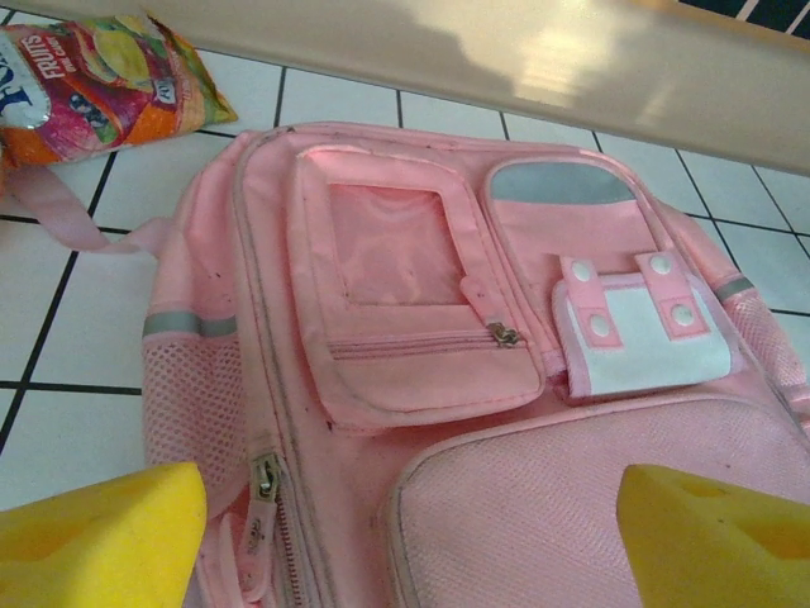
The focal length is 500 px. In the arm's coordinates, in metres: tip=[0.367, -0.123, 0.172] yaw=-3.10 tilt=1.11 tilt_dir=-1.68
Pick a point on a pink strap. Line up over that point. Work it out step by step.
Pink strap: at (34, 186)
Where the gripper would land: (330, 565)
Gap right in the image ≈ -0.182 m
Gap up in the image ≈ 0.200 m
Image right, in the arm's axes = (cos(yaw), sin(yaw)) = (cos(-3.10), sin(-3.10)) = (-0.999, -0.042)
Image up, in the arm's axes = (-sin(yaw), cos(yaw)) = (0.042, -0.999)
Move = gap right · image right + gap up · image up = -0.182 · (-0.999, -0.042) + 0.200 · (0.042, -0.999) = (0.190, -0.192) m
New position = tip + move = (0.367, -0.123) + (0.190, -0.192) = (0.557, -0.315) m
Distance to move = √(0.190² + (-0.192)²) = 0.270 m
Lined up before moving (within 0.02 m)? 0.270 ≥ 0.02, so no
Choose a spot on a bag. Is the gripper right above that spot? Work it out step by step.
Bag: at (420, 341)
Where the gripper would land: (330, 565)
Gap right in the image ≈ 0.034 m
Gap up in the image ≈ 0.093 m
Image right, in the arm's axes = (cos(yaw), sin(yaw)) = (cos(-3.10), sin(-3.10)) = (-0.999, -0.042)
Image up, in the arm's axes = (-sin(yaw), cos(yaw)) = (0.042, -0.999)
Move = gap right · image right + gap up · image up = 0.034 · (-0.999, -0.042) + 0.093 · (0.042, -0.999) = (-0.030, -0.094) m
New position = tip + move = (0.367, -0.123) + (-0.030, -0.094) = (0.337, -0.217) m
Distance to move = √((-0.030)² + (-0.094)²) = 0.099 m
Lined up (within 0.02 m)? 0.099 ≥ 0.02, so no
